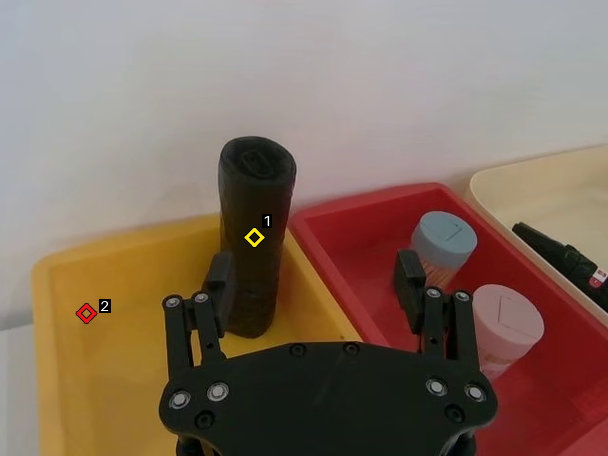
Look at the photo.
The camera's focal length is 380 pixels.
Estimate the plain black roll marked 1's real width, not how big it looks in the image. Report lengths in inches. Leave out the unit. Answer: 1.6
